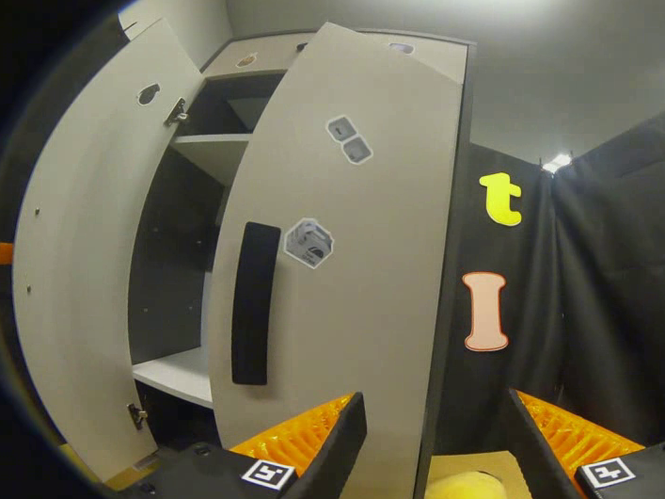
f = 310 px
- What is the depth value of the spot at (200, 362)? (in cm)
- Depth: 56.5 cm.
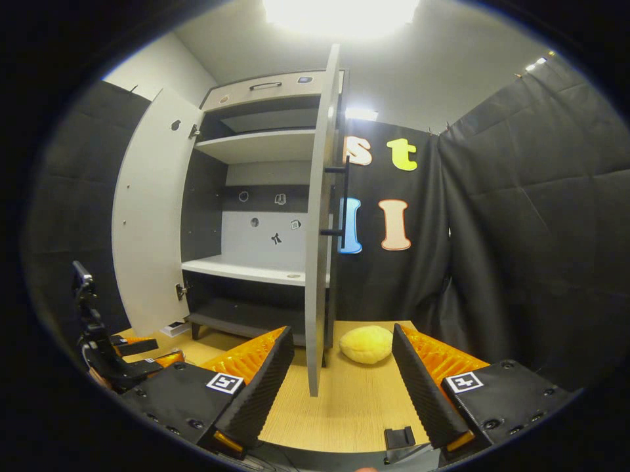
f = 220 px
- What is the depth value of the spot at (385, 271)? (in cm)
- Depth: 99.4 cm.
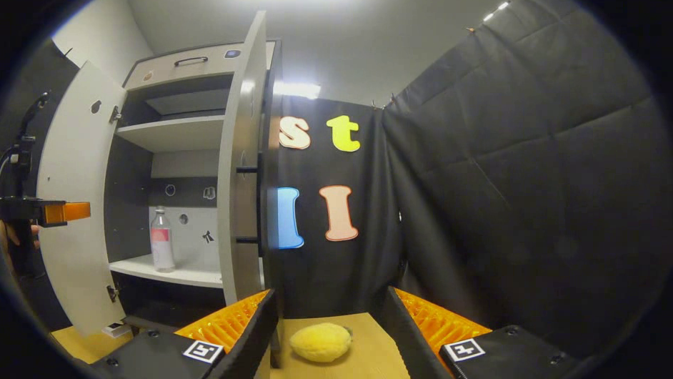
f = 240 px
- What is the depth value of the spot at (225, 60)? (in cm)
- Depth: 49.6 cm.
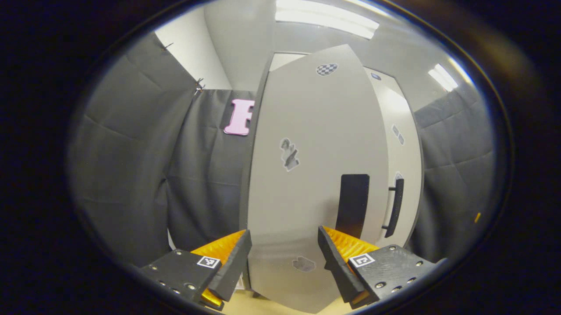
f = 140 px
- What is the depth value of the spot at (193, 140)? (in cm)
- Depth: 91.8 cm.
